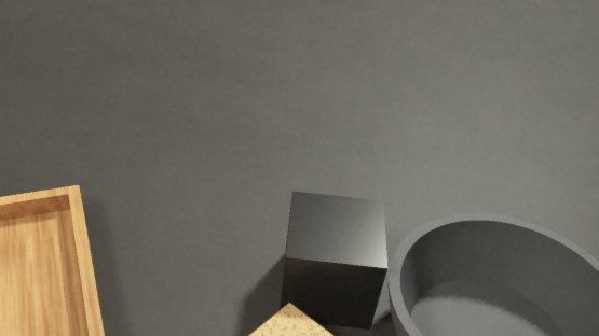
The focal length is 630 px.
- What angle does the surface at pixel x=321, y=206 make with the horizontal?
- 0°
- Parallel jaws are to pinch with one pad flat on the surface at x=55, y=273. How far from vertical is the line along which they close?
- 0°
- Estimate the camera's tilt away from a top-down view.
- 51°
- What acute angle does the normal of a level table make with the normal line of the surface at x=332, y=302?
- 90°
